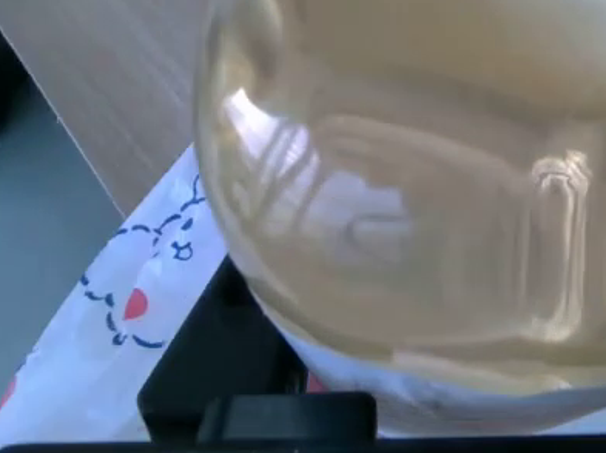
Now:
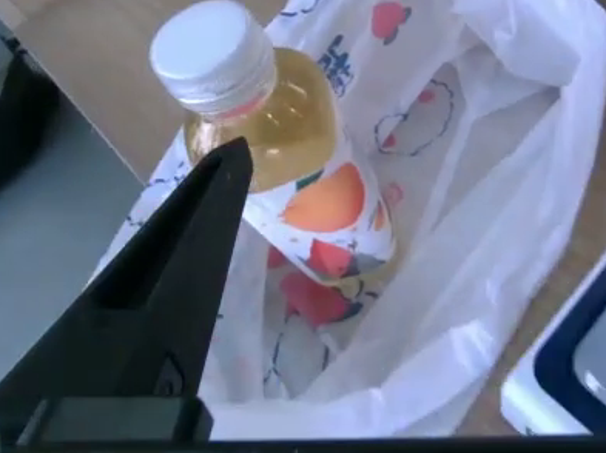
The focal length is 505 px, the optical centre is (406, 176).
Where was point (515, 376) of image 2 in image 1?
out of view
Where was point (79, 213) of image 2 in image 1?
[37, 202]
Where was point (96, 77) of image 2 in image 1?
[70, 55]
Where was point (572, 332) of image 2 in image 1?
out of view
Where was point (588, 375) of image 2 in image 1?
out of view
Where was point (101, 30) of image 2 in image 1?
[84, 0]
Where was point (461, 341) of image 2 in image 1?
out of view
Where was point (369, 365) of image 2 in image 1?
out of view
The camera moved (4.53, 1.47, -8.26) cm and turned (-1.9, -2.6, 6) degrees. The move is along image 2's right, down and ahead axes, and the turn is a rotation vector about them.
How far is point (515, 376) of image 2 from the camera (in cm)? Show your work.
Same point in image 1: out of view, so can't triangulate
Depth: about 20.1 cm
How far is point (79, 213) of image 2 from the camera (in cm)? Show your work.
Same point in image 1: (37, 202)
Lens distortion: small
With the camera's turn undone = (37, 202) rotated by (1.9, 2.6, -6) degrees = (75, 221)
Disparity in y = 221 - 213 = 8 px, too small to triangulate
Depth: about 138.4 cm
